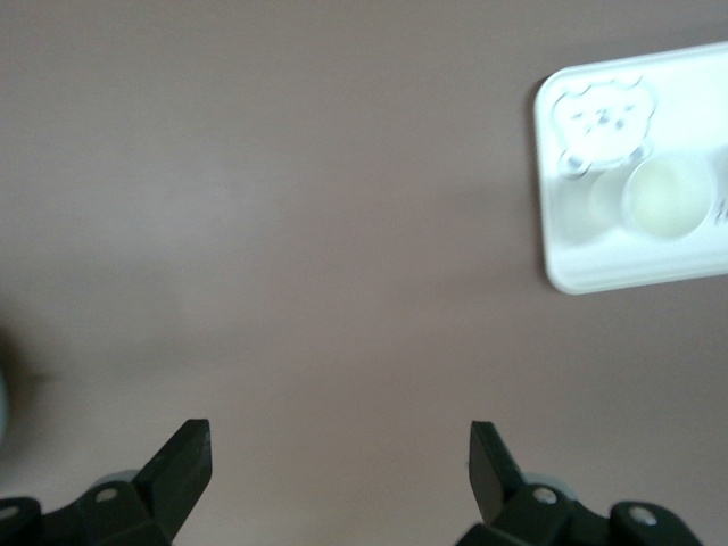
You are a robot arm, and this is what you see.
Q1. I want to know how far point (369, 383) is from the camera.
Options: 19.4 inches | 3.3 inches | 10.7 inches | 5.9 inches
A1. 19.4 inches

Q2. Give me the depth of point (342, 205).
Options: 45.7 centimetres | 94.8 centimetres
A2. 45.7 centimetres

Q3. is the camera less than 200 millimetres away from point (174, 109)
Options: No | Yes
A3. No

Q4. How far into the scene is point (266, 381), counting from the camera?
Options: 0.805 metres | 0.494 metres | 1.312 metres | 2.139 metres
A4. 0.494 metres

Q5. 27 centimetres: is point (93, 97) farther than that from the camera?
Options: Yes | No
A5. Yes

